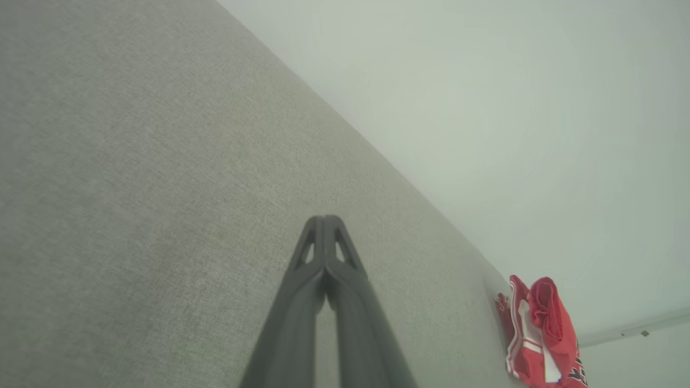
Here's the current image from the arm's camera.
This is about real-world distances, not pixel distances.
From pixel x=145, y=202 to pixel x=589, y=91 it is 74.2 cm.
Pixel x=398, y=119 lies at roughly 66.5 cm from the camera.
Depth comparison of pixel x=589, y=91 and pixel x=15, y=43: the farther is pixel x=589, y=91.
